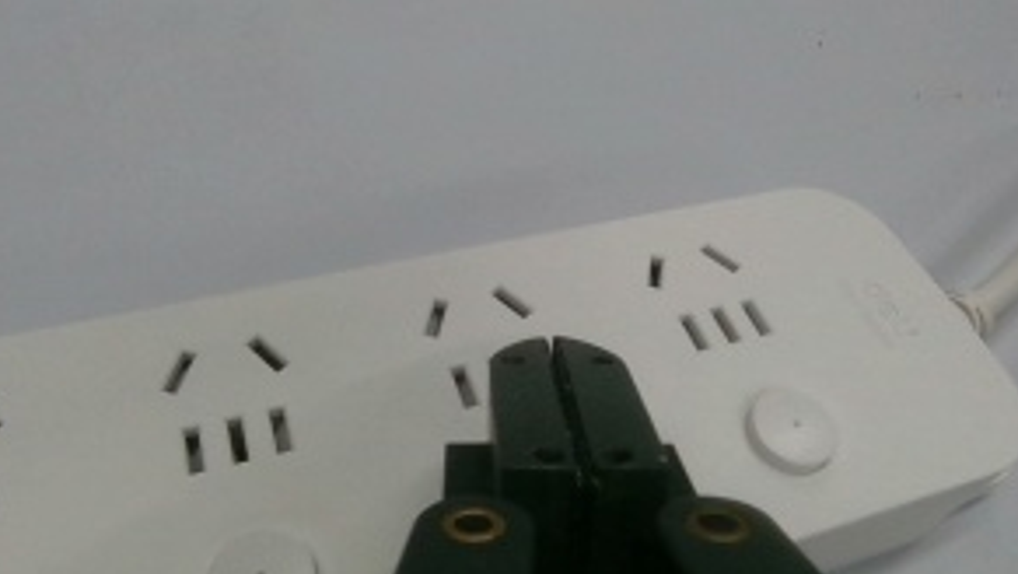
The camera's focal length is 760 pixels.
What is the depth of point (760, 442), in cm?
11.9
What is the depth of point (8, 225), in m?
0.17
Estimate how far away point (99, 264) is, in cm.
16.9
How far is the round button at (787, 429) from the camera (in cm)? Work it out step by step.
Real span ≈ 1.4 cm
Opposite edges: (751, 408), (832, 456)
Apparent span = √((832 - 751)² + (456 - 408)²) = 94 px
Depth = focal length × real span / apparent span = 760 × 1.4 / 94 = 11.3 cm
